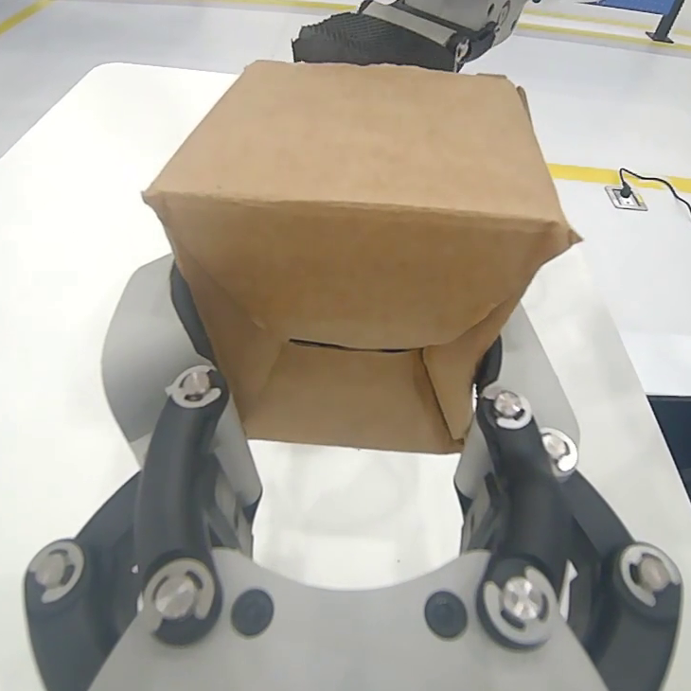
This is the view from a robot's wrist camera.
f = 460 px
> how long is the cardboard at (357, 224) actually, not in the image
Probably 10.4 centimeters.
> Do you know how wide the cardboard at (357, 224) is?
Roughly 7.2 centimeters.
> Tell me how far into the scene the cardboard at (357, 224) sits, measured from the camera.
It's 8.1 centimeters away.
